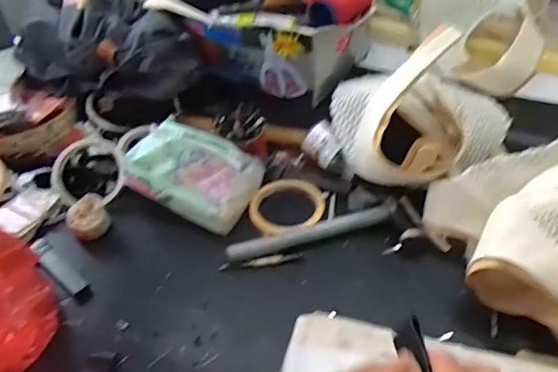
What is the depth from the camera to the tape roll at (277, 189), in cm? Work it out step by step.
Opposite edges: (248, 207), (326, 207)
Real size across the view ≈ 10.1 cm
Size in pixels = 326 - 248 = 78 px
Focal length ≈ 500 px
Distance from the camera = focal length * real size / size in pixels = 500 * 10.1 / 78 = 64.7 cm
